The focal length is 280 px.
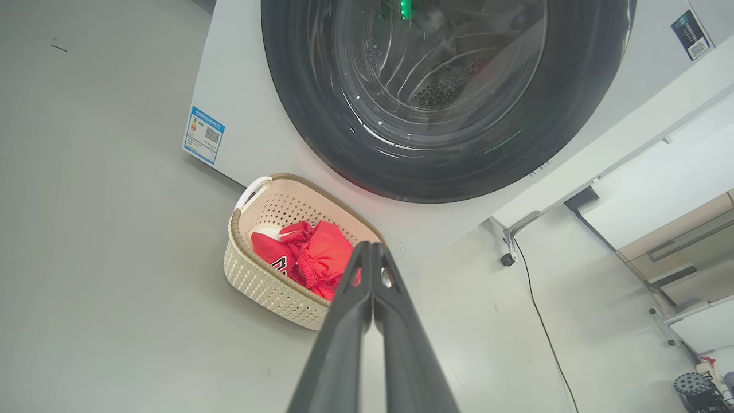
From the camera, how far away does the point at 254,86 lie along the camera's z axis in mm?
480

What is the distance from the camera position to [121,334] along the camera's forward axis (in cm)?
34.4

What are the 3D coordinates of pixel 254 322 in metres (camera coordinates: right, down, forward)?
(-0.196, 0.173, 0.478)

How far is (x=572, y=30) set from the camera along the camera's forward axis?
0.345 meters

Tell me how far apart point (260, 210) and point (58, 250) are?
0.271 meters

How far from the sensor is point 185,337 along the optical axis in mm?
396

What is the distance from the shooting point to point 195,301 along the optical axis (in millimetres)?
426

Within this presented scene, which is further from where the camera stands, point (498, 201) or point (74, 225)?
point (498, 201)

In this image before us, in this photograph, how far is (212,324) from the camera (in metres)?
0.430

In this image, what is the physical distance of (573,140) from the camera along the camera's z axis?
44.4 cm

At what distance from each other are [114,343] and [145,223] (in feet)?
0.563

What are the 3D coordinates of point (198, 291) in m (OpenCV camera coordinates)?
(-0.267, 0.111, 0.435)

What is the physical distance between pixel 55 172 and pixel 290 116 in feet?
1.092

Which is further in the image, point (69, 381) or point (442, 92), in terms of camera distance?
point (442, 92)

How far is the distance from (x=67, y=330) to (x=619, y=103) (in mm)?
788

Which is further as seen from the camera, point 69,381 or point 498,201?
point 498,201

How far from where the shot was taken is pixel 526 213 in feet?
4.133

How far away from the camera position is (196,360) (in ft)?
1.288

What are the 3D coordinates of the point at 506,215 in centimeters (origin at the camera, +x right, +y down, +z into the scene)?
(63.1, -2.5, 128.7)

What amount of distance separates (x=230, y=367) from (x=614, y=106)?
0.699m

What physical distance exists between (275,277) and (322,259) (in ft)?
0.303
